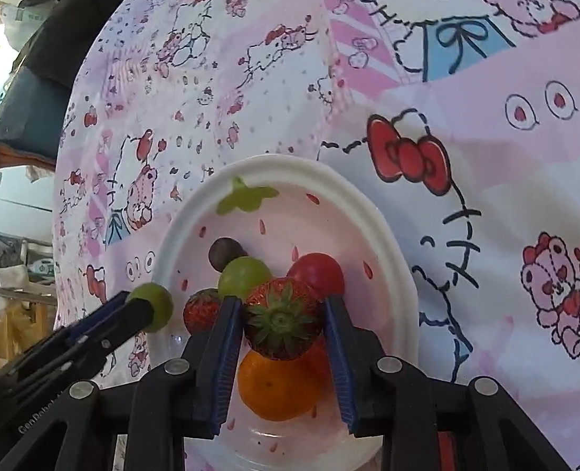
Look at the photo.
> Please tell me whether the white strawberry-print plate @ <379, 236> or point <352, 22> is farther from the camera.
I think point <352, 22>.
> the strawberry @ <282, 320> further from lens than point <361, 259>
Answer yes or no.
No.
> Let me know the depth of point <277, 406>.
It's 14.7 cm away.
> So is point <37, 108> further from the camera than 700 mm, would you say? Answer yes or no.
No.
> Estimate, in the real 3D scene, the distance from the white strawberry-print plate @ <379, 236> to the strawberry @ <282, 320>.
Roughly 5.6 cm in a straight line.
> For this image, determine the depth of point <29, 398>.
I'd estimate 9.8 cm.
